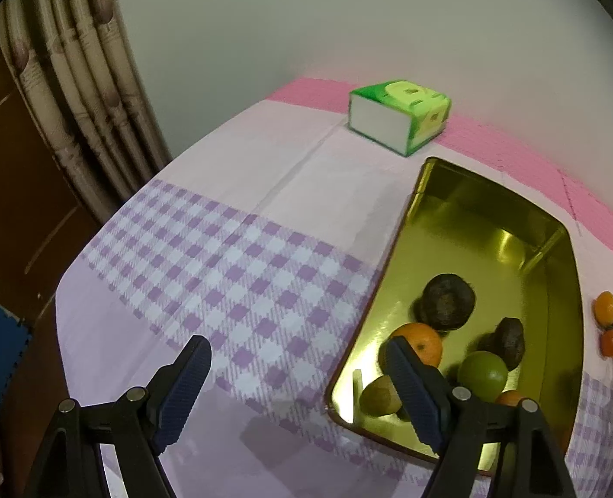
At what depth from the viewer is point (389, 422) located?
0.450 feet

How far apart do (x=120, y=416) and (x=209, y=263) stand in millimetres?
171

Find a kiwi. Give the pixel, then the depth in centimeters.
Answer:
(380, 395), 13.2 centimeters

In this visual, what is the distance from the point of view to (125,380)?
152 millimetres

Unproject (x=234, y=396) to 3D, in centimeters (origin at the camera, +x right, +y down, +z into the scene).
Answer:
(-4.7, 9.6, 15.1)

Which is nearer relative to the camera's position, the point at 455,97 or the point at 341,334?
the point at 341,334

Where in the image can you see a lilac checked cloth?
(231, 255)

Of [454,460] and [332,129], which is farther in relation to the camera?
[332,129]

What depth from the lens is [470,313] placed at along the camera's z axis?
0.507ft

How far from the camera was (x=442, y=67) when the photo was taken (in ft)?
1.143

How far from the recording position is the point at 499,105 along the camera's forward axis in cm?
33.4

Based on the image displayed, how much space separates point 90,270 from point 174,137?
0.866 meters

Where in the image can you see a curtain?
(84, 95)

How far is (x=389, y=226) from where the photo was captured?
0.236 meters

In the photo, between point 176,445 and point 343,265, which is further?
point 343,265

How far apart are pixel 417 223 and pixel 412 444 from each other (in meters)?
0.188

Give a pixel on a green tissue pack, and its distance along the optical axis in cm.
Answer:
[399, 115], 27.4 cm

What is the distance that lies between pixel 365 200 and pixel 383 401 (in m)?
0.185

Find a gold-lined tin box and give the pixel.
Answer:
[560,303]

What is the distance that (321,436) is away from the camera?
0.445ft

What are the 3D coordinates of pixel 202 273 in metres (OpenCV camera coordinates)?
(-0.087, 0.019, 0.211)

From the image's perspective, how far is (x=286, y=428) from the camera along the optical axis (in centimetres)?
13.9
